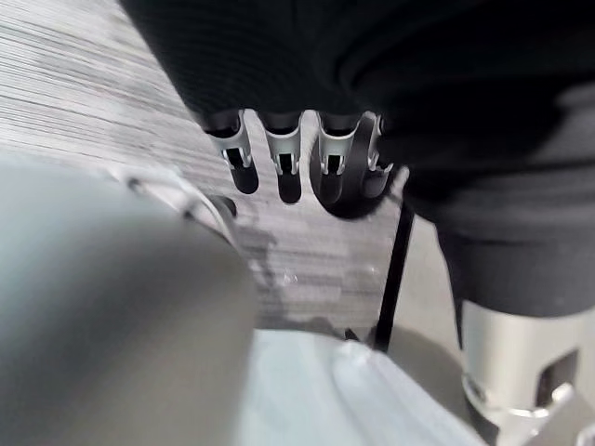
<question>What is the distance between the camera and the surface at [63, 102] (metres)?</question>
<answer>0.465 meters.</answer>
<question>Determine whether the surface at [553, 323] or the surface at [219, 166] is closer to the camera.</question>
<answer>The surface at [553, 323].</answer>
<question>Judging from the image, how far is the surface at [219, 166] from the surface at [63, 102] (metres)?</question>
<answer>0.258 meters.</answer>
